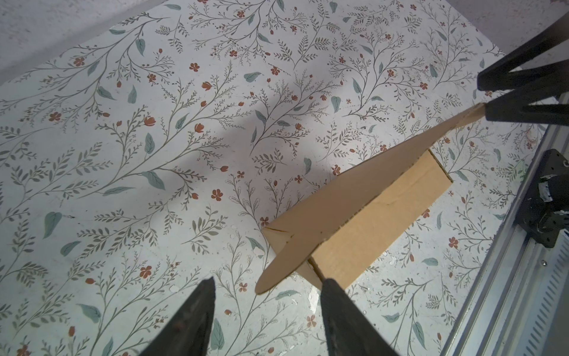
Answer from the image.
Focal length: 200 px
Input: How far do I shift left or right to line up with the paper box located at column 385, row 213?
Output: right by 92 millimeters
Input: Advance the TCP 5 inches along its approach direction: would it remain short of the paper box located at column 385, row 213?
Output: no
